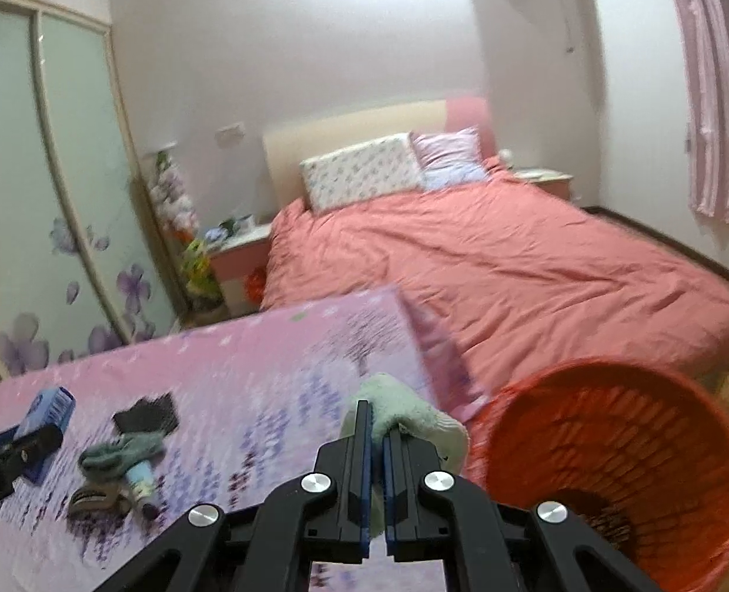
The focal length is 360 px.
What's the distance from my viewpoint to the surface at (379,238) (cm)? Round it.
Approximately 154 centimeters.

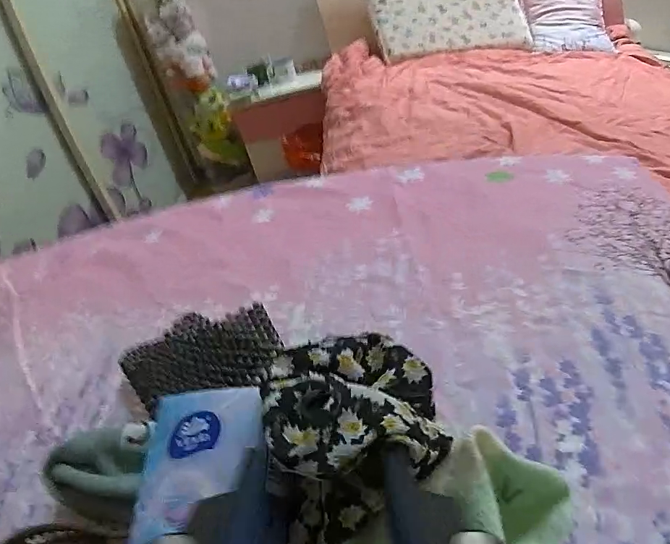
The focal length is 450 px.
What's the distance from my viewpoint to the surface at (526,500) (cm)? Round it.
Approximately 12 centimeters.

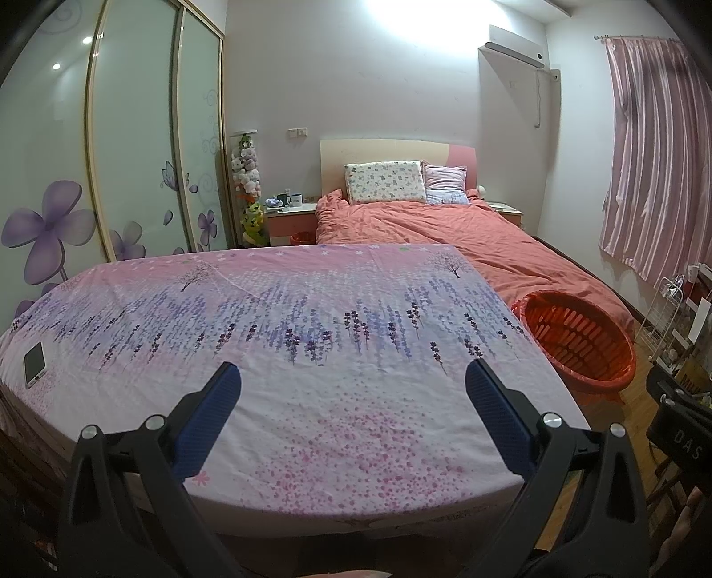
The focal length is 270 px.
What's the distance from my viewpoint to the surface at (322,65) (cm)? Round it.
Approximately 179 centimeters.

